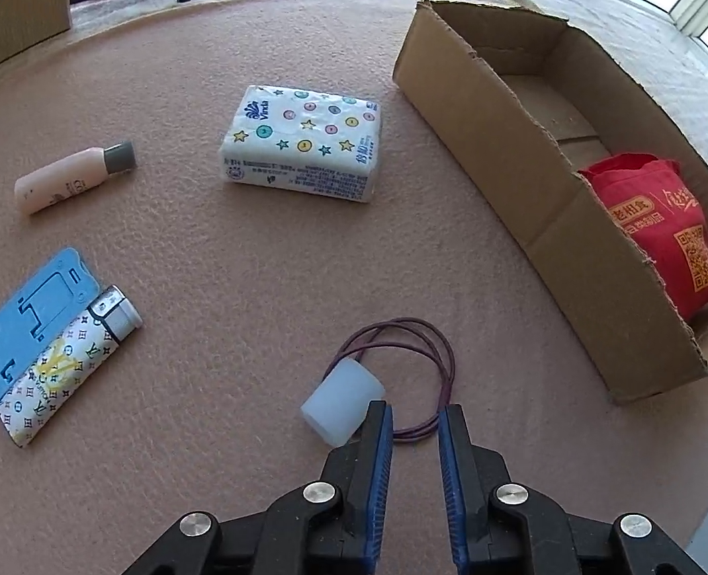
how far away is pixel (280, 51) from the camera in this shot
Use metres. Round it. Digits only.
0.26
Camera distance of pixel (315, 242)? Use metres. Round it. Digits only.
0.19
Could you estimate how far pixel (615, 422) is from the camera? Use metres. Round it. Digits only.
0.17
How far from the camera would you say pixel (308, 339) is? Use metres. Round it. Digits only.
0.17
Pixel (424, 323) nearer to the lens than pixel (327, 560)?
No.
